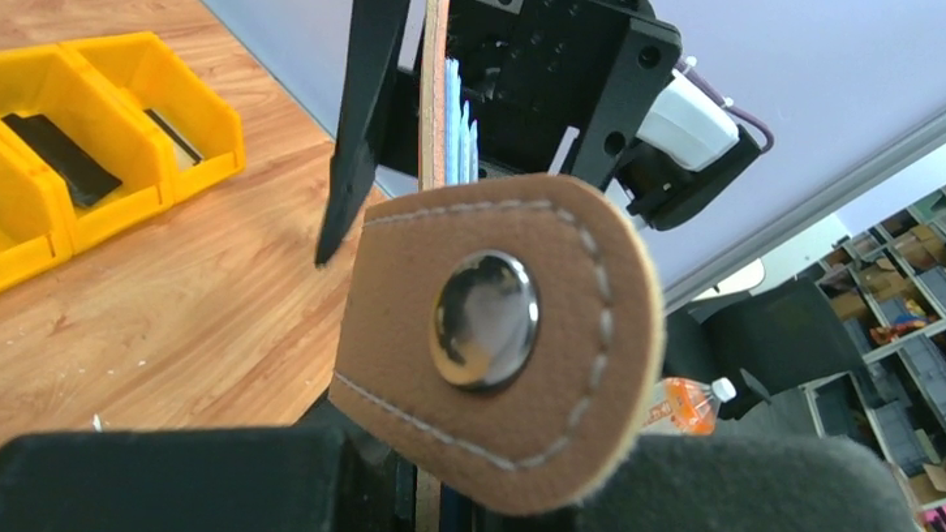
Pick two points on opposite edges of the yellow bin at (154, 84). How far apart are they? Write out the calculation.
Real span ≈ 18.5 cm
Edges: (117, 37), (223, 179)
Span in the image = √((223 - 117)² + (179 - 37)²) = 177 px
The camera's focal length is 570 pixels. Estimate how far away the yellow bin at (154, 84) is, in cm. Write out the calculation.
Depth = focal length × real span / span in the image = 570 × 18.5 / 177 = 59.6 cm
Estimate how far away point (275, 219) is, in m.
0.708
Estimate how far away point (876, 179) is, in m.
0.729
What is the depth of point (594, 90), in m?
0.227
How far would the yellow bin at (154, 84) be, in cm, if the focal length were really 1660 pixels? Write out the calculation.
Depth = focal length × real span / span in the image = 1660 × 18.5 / 177 = 173.5 cm
